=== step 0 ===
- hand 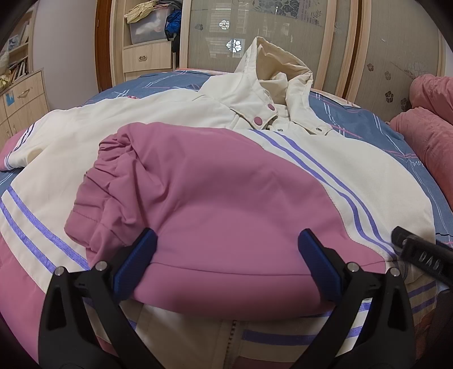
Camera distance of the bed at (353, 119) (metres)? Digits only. 0.500
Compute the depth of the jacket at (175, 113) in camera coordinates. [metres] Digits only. 0.221
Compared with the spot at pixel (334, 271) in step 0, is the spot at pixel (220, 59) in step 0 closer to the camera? No.
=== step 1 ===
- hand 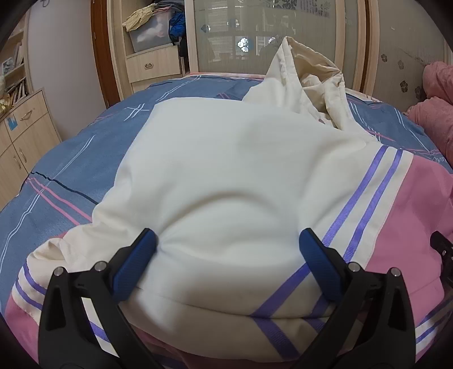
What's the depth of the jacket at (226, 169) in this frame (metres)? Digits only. 0.123
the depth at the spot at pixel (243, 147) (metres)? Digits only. 0.132
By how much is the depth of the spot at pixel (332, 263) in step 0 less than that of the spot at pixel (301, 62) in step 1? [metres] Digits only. 0.277
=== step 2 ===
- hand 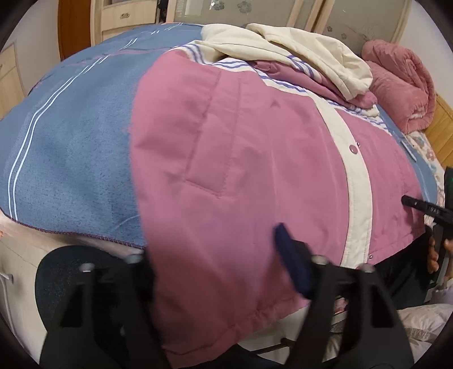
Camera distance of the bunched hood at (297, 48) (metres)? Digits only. 0.244
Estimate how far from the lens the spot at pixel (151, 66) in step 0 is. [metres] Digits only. 0.949
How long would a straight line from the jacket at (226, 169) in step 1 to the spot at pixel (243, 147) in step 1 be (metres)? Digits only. 0.025
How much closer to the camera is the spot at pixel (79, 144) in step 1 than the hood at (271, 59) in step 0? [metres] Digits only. 0.112
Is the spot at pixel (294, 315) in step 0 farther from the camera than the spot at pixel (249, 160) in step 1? No.
